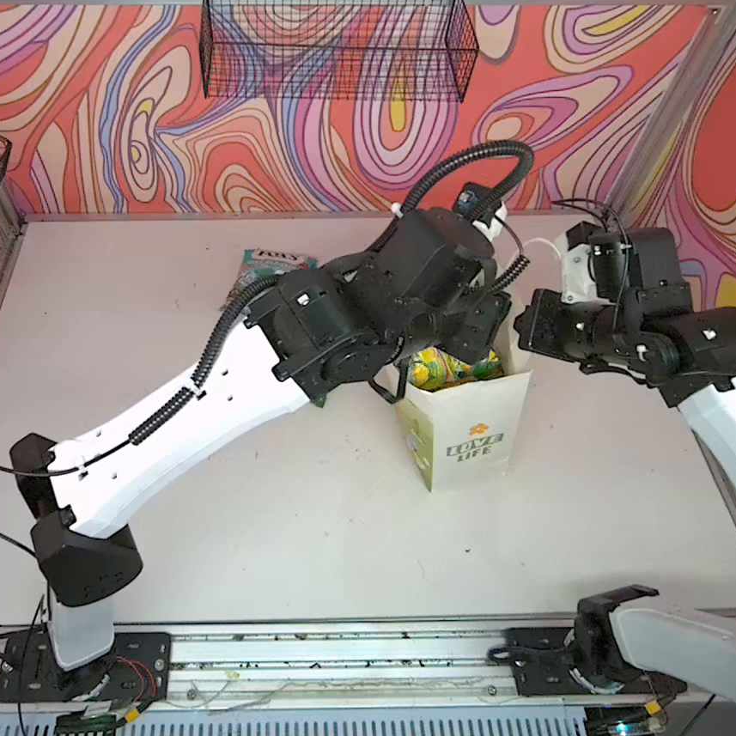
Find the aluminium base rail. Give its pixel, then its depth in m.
(241, 693), 0.737 m
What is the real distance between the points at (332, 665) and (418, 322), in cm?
51.5
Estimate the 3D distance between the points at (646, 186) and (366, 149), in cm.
53.8
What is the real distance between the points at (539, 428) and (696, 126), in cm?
57.5
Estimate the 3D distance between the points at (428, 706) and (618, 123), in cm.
97.8
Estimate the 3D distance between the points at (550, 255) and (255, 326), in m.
0.41
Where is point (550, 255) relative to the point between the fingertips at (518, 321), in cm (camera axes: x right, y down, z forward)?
1.2, -7.8, -6.3
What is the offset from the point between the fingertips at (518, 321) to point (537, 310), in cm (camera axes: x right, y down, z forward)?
-2.0, -1.9, -10.8
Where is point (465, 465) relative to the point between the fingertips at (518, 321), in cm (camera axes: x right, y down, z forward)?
-4.7, 19.2, 6.2
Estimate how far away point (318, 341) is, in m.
0.42
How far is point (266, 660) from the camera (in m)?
0.76
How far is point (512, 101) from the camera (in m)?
1.10
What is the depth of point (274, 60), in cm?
104.6
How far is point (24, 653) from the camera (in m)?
0.75
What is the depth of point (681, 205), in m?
1.08
